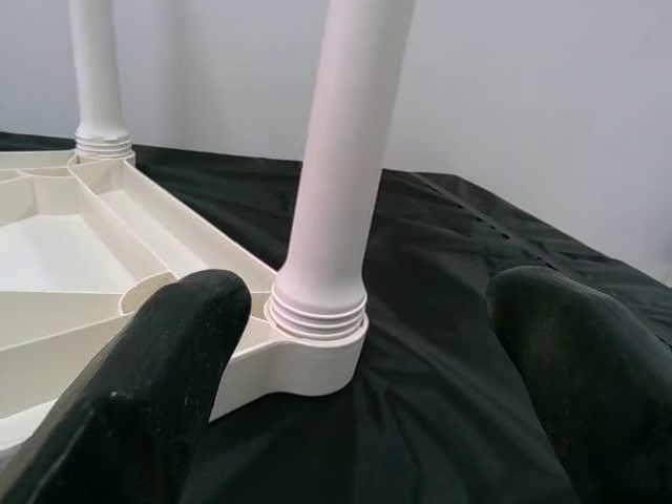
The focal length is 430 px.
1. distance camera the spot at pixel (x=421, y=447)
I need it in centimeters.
approx. 20.3 centimeters
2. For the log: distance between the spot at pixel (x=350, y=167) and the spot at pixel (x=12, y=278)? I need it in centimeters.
approx. 24.2 centimeters
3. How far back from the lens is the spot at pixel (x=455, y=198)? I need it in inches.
approx. 26.6 inches
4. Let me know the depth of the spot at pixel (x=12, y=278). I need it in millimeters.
approx. 275 millimeters
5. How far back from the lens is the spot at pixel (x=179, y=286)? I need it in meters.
approx. 0.080 meters
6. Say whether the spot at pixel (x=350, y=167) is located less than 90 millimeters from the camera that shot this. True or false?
false
